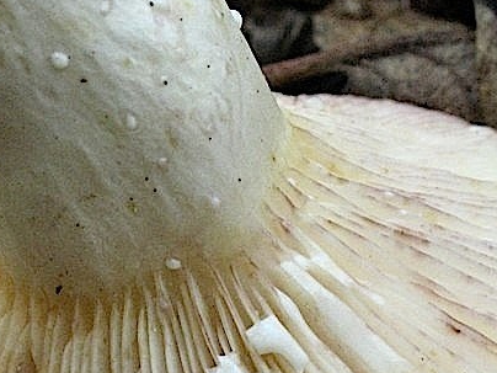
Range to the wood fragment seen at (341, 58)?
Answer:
Close to 16.7 cm.
